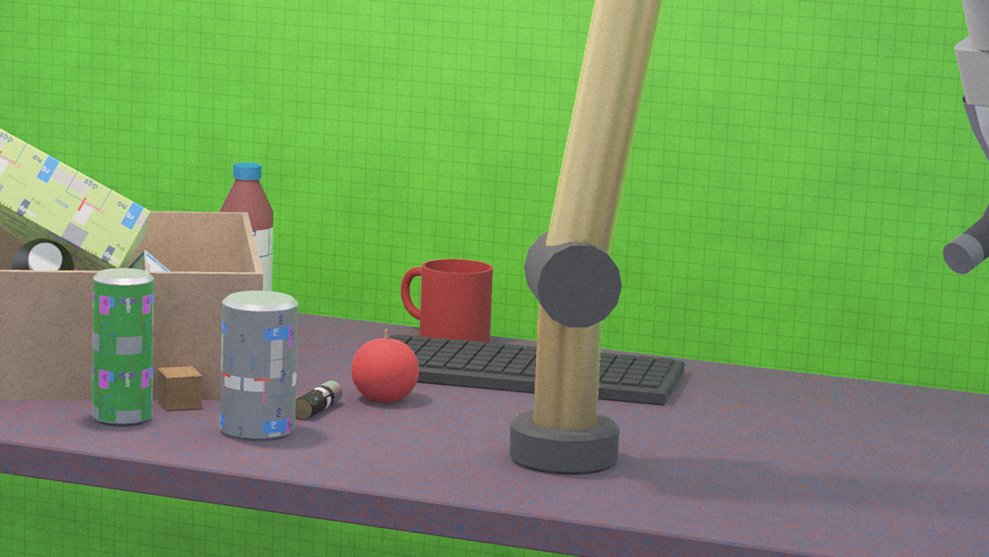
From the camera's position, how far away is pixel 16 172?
7.694ft

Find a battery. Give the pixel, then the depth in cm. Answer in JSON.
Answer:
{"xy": [318, 400], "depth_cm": 231.2}

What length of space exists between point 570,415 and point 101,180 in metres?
1.008

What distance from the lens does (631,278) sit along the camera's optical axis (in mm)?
2813

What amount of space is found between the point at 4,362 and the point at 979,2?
3.038 feet

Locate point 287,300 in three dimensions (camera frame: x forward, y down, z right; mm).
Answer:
(2227, 19, -181)

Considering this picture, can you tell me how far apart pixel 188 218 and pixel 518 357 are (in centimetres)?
38.4

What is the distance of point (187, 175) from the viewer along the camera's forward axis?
2.964 m

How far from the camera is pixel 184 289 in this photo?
2.333m

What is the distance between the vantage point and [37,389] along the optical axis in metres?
2.334

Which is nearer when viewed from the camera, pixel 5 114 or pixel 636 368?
pixel 636 368

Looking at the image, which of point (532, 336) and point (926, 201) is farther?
point (532, 336)

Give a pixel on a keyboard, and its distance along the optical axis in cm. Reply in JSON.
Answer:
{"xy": [520, 369], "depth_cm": 245.2}

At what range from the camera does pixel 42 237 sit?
95.42 inches

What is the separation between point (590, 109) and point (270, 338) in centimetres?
34.5

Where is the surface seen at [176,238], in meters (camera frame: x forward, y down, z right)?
(2.619, -0.041, -0.326)

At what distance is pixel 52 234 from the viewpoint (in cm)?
235.7

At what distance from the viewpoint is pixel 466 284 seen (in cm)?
257.7

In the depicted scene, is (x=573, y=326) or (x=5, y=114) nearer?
(x=573, y=326)
